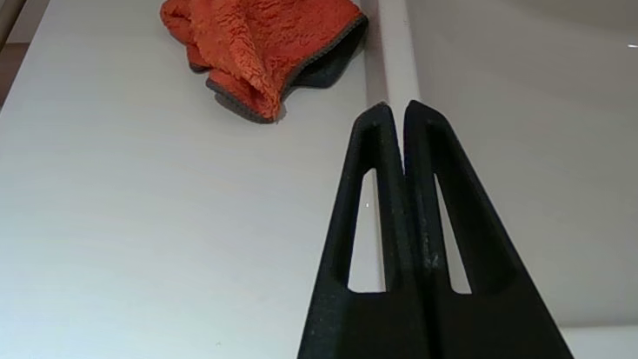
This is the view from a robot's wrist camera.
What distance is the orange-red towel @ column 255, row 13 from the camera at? 32.2 centimeters.
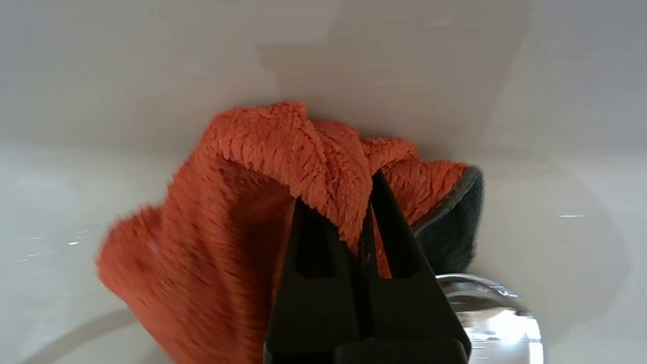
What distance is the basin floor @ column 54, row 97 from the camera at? 12.9 centimeters.
